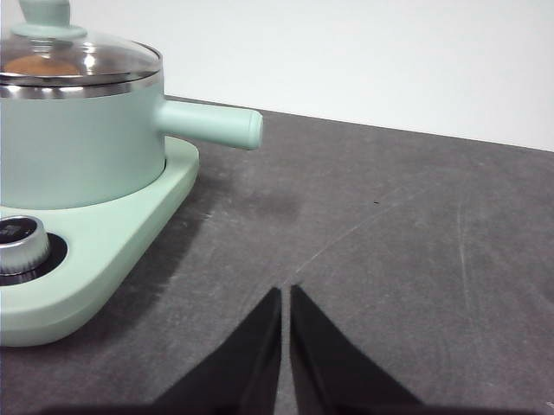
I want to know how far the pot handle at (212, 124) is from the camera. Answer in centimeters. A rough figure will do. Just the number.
30
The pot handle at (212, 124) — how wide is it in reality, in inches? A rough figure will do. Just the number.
1
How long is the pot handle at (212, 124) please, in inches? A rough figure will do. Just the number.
3
